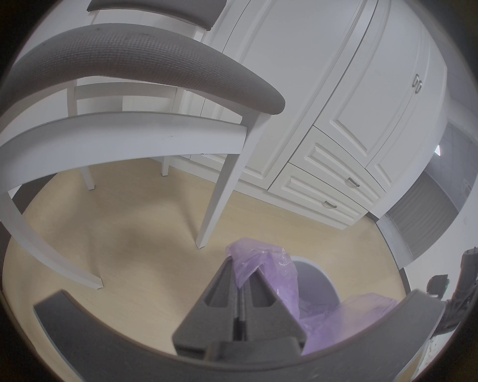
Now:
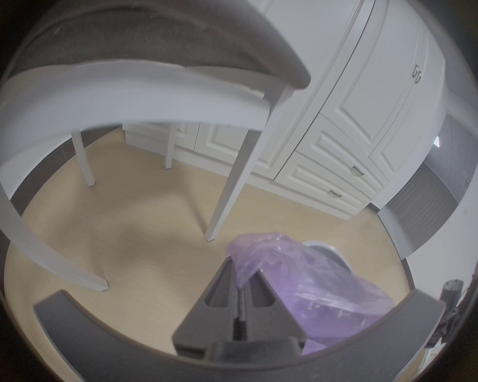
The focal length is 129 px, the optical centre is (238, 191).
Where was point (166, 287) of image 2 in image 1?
[157, 289]
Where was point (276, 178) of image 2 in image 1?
[269, 188]
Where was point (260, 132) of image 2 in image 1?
[238, 154]
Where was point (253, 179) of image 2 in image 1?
[247, 189]
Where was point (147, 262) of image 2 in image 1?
[140, 265]
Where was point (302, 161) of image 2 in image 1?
[295, 172]
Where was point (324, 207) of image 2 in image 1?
[318, 217]
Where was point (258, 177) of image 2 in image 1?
[252, 186]
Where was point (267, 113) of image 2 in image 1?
[244, 137]
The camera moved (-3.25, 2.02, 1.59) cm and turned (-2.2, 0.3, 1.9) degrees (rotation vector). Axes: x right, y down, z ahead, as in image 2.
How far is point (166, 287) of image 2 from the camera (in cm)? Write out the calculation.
Same point in image 1: (157, 289)
Lens distortion: too large to triangulate
Estimated depth ≈ 24.9 cm
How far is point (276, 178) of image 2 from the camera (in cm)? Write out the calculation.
Same point in image 1: (269, 188)
Lens distortion: small
Without the rotation = (269, 188) rotated by (2.2, -0.3, -1.9) degrees = (268, 182)
Parallax in x = 268 − 276 = -8 px, too small to triangulate
Estimated depth ≈ 61.9 cm
